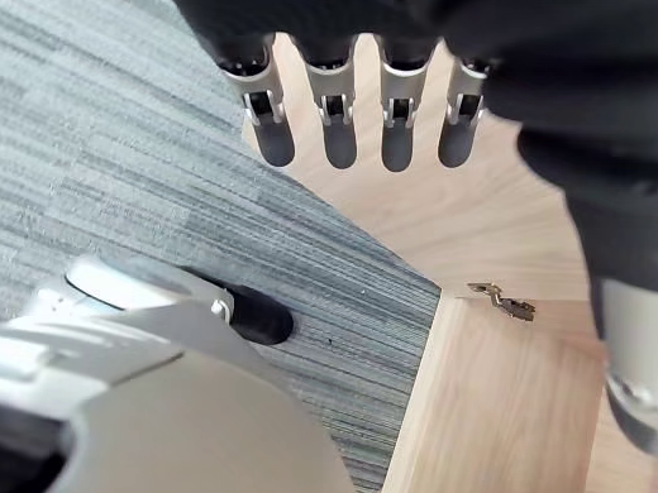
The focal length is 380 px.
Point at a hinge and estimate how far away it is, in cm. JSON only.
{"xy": [502, 302], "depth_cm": 54.8}
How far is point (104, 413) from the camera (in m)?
0.09
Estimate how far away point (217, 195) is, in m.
0.58
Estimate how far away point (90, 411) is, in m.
0.09
